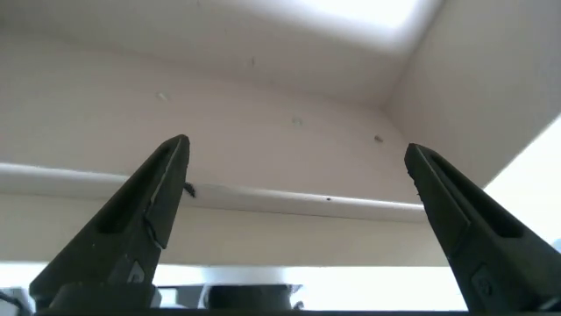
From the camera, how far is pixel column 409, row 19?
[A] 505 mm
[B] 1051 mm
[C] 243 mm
[C]
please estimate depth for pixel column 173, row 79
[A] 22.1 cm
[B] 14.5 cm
[A]
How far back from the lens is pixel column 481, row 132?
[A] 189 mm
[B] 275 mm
[A]
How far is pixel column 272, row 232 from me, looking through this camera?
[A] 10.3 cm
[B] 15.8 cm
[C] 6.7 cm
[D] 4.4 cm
[B]
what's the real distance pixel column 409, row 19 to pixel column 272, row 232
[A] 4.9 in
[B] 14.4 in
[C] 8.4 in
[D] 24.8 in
[C]
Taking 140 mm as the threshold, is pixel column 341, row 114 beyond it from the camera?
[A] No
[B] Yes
[B]
